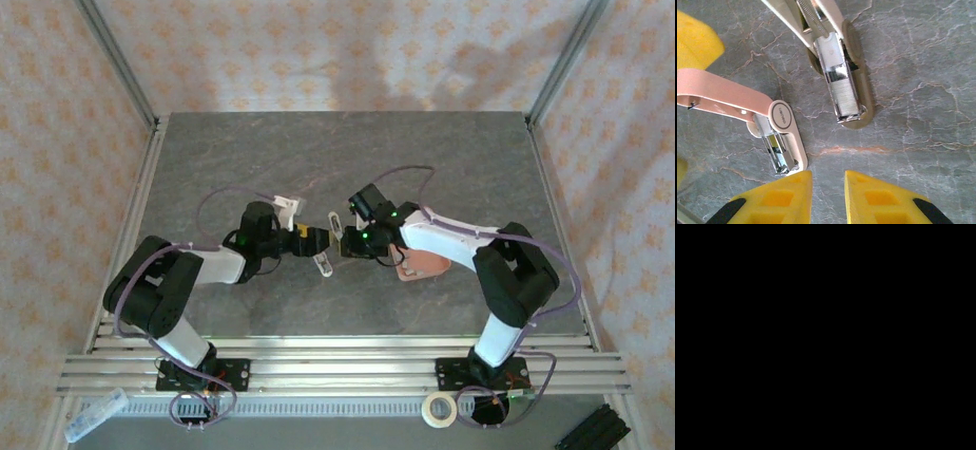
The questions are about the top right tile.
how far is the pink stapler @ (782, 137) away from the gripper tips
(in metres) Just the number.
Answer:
0.064
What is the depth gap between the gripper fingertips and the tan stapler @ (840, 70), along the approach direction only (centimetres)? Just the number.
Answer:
3.8
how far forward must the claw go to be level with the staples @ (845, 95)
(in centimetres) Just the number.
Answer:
3.6
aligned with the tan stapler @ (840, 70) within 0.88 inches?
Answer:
No.
